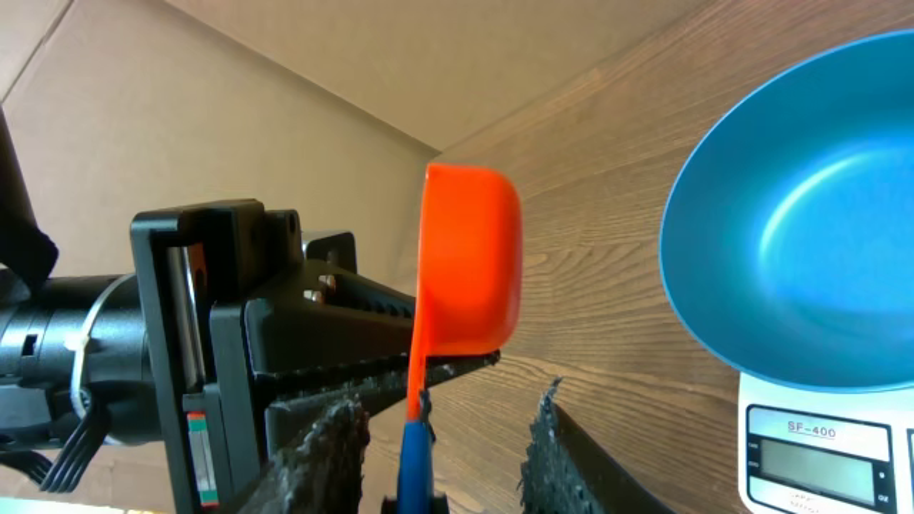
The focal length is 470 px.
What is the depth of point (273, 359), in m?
0.13
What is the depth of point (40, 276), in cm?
14.9
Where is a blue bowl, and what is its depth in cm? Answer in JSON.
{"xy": [789, 229], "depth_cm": 27.6}
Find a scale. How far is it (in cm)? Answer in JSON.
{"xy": [826, 441], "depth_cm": 24.5}
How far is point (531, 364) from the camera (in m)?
0.50
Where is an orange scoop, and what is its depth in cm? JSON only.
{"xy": [467, 294], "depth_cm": 10.5}
